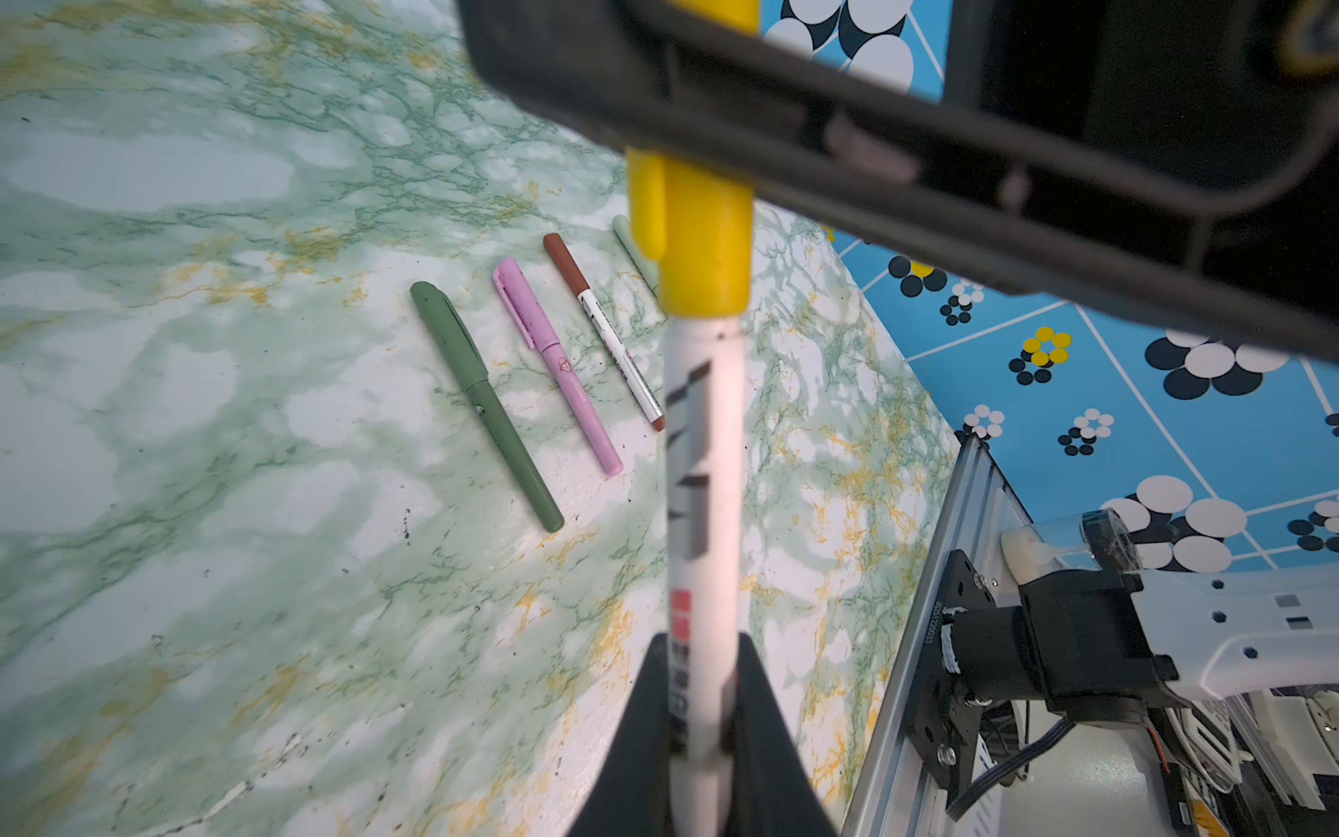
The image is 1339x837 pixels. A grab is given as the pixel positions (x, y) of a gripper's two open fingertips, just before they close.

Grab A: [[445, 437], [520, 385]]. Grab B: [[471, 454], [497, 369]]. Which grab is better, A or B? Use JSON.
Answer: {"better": "A", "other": "slips"}

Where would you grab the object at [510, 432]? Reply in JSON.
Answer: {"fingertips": [[454, 424], [513, 398]]}

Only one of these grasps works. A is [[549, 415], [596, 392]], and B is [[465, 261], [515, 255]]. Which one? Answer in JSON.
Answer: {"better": "A", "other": "slips"}

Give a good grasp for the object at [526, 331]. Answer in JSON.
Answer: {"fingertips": [[533, 380], [577, 363]]}

